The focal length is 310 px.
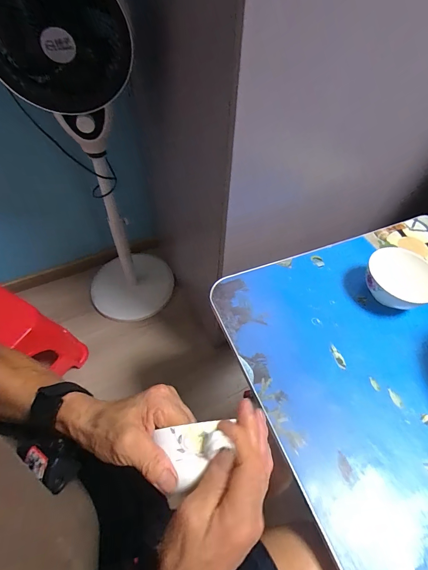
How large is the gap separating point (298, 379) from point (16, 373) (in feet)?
1.25

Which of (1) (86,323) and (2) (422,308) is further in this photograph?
(1) (86,323)

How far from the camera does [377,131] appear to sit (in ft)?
1.99

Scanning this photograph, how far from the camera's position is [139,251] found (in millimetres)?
1196

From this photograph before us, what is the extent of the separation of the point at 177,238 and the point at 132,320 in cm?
33.9

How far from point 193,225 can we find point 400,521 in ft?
3.00

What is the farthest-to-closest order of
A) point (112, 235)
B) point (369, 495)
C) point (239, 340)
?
1. point (112, 235)
2. point (239, 340)
3. point (369, 495)

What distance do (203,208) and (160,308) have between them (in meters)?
0.38

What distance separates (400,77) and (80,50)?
1.850ft

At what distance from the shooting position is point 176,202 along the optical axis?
100.5 cm

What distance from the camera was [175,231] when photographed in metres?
1.13

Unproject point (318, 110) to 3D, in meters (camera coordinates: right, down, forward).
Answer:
(0.195, -0.329, 0.551)

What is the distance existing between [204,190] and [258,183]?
0.30 m

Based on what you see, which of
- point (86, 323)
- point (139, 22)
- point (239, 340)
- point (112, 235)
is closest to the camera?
point (239, 340)

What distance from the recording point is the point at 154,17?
0.58 meters

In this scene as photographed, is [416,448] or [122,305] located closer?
[416,448]

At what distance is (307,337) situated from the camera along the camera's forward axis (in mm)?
542

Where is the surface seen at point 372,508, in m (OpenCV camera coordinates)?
(0.195, 0.270, 0.412)

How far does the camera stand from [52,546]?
297mm

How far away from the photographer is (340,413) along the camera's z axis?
0.47m

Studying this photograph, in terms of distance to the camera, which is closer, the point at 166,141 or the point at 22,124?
the point at 22,124

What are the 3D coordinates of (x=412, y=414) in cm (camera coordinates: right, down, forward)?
(28.6, 18.4, 47.1)

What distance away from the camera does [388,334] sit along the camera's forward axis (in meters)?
0.55
